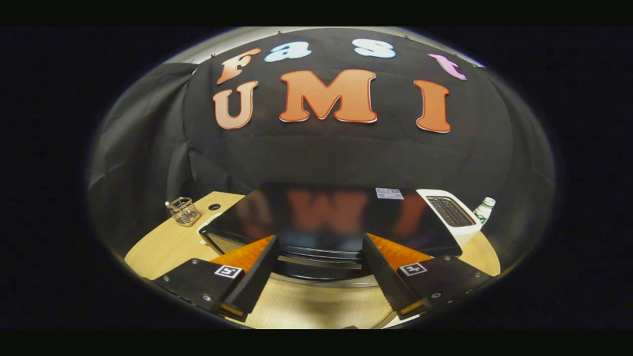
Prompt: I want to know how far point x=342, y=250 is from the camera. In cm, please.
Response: Roughly 17.4 centimetres.

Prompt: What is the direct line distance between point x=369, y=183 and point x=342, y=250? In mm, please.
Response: Best guess: 552 millimetres.

